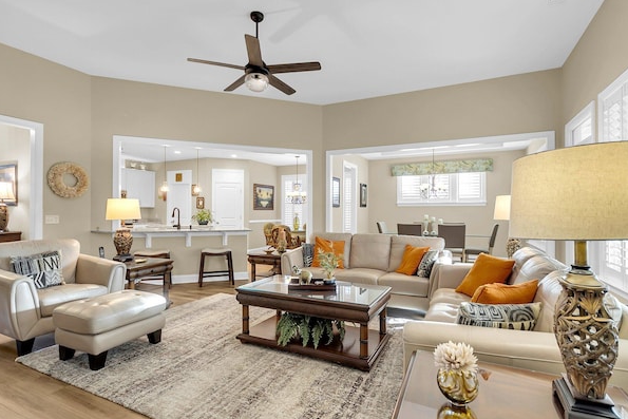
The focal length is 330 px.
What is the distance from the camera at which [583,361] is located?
1076 mm

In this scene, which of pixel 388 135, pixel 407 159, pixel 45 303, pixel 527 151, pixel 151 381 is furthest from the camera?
pixel 407 159

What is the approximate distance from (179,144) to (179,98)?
69 cm

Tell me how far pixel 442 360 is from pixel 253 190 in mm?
8777

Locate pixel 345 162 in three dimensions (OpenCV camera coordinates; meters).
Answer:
(0.73, -1.10, 7.69)

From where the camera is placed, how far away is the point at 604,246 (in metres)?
2.99

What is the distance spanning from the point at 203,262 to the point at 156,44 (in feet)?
10.3

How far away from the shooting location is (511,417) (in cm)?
112

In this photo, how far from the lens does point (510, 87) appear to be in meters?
4.59

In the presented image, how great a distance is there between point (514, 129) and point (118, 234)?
5.37 meters

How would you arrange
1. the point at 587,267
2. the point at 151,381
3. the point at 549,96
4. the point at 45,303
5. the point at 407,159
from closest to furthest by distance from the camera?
the point at 587,267 < the point at 151,381 < the point at 45,303 < the point at 549,96 < the point at 407,159

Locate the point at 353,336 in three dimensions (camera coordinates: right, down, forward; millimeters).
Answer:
(350, 1140, 3012)

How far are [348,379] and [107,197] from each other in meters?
4.22

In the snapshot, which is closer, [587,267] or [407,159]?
[587,267]

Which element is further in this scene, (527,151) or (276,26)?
(527,151)

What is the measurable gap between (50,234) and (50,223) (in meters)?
0.15

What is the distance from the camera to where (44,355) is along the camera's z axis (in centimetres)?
275

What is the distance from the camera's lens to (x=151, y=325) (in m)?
2.89

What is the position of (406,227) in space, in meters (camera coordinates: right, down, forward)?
(1.77, 0.34, 6.39)

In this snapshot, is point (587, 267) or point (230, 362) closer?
point (587, 267)

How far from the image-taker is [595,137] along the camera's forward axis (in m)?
3.09

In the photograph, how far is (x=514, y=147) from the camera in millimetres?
7367

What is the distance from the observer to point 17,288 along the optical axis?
2.65m
